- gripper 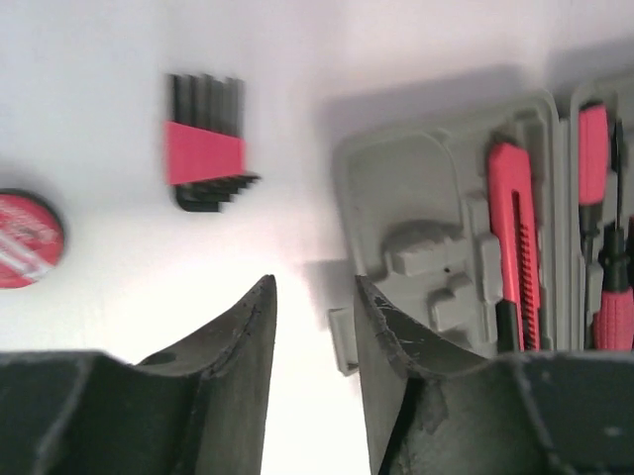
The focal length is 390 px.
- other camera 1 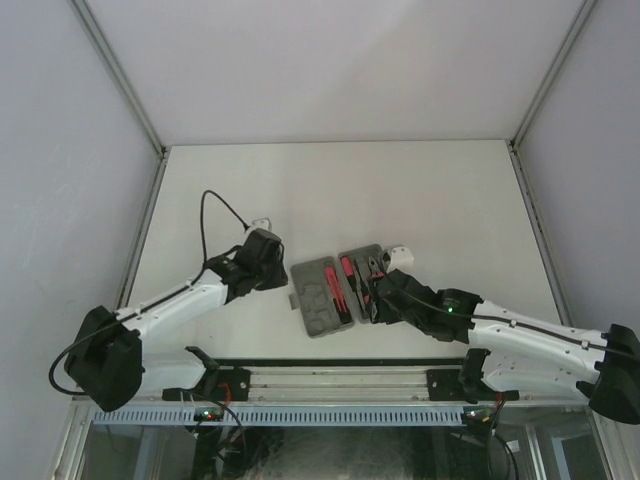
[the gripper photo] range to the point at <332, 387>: 9 in
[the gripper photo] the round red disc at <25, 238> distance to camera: 6 in
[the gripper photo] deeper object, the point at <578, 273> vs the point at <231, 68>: The point at <578, 273>
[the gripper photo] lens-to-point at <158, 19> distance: 6 in
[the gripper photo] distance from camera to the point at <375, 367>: 4 in
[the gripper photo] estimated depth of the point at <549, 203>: 9 in
